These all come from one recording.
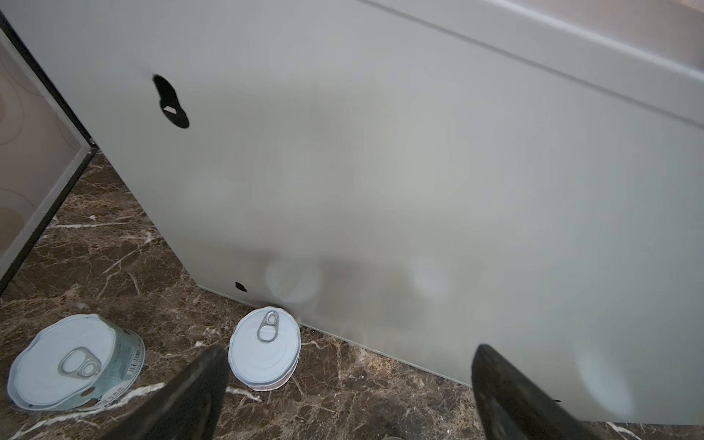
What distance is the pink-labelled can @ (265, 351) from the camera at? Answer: roughly 10.4 inches
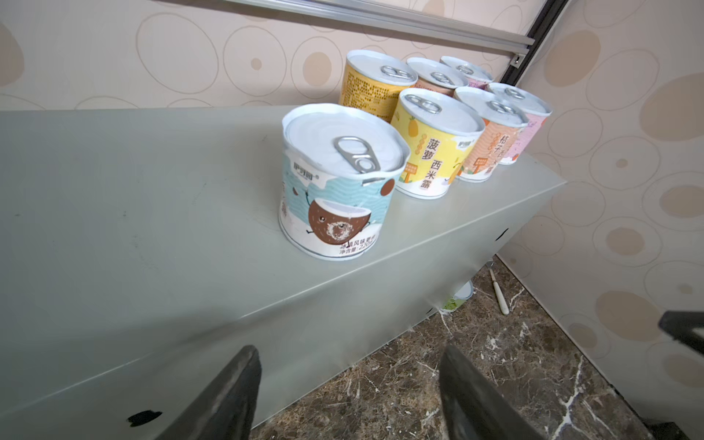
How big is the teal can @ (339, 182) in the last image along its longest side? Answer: roughly 3.6 inches
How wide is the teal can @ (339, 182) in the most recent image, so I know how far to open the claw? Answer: roughly 2.5 inches
